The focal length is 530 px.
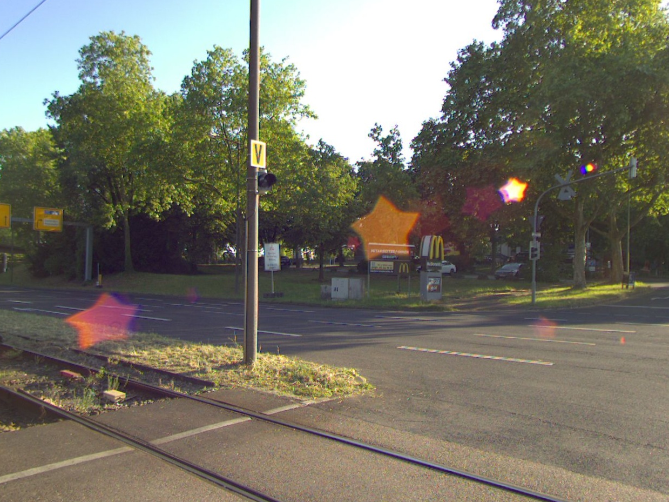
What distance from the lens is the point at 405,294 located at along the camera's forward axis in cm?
2878

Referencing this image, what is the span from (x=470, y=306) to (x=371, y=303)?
4550 mm

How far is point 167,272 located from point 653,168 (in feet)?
117

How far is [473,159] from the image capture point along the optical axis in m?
34.2

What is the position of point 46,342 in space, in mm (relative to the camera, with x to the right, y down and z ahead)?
(-6023, 1838, 10493)

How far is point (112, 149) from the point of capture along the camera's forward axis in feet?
138

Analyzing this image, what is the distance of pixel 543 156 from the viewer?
29.8 m

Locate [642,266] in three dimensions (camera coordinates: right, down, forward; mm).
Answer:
(35267, 1725, 65998)

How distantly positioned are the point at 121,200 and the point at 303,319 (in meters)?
35.1

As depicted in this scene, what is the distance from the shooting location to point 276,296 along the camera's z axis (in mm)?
29811

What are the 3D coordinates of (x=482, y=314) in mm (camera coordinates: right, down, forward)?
(5577, 2354, 21078)

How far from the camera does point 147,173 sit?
35.5 m

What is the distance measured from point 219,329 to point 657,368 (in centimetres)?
947

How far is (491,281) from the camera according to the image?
4068 centimetres

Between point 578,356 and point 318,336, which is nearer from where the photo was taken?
point 578,356

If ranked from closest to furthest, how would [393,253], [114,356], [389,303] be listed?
[114,356], [389,303], [393,253]

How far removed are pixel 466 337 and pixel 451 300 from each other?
1488cm

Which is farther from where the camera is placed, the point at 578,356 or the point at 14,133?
the point at 14,133

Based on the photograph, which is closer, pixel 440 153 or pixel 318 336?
pixel 318 336

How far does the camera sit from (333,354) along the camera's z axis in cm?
1025

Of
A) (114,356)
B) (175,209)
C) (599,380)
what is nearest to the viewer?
(599,380)

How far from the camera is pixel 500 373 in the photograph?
8740mm

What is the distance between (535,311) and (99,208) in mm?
46261
